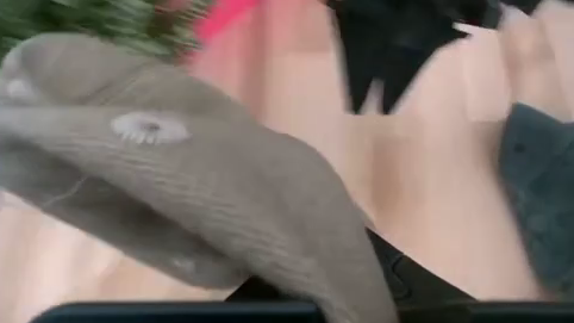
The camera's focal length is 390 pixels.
<question>From the camera, how far is the spot at (x=569, y=266)? Use a full sentence.</question>
<answer>The picture puts the spot at (x=569, y=266) at a depth of 0.290 m.</answer>
<question>At what distance from the camera does the spot at (x=130, y=172) appear? Use a full sentence.</question>
<answer>In camera coordinates, the spot at (x=130, y=172) has a depth of 0.081 m.</answer>
<question>distance from the spot at (x=432, y=280) to the spot at (x=331, y=122)? Use a full sentence.</question>
<answer>Between the spot at (x=432, y=280) and the spot at (x=331, y=122), the distance is 0.322 m.</answer>
<question>Please determine how far apart the spot at (x=130, y=172) and the spot at (x=569, y=266) are. Use a full sentence.</question>
<answer>Between the spot at (x=130, y=172) and the spot at (x=569, y=266), the distance is 0.335 m.</answer>
<question>What's the depth to the spot at (x=331, y=122)? Use a full sentence.</question>
<answer>The estimated depth of the spot at (x=331, y=122) from the camera is 0.381 m.</answer>
<question>distance camera the spot at (x=432, y=280)
Use a full sentence.</question>
<answer>Along the camera's viewing axis, the spot at (x=432, y=280) is 0.065 m out.</answer>
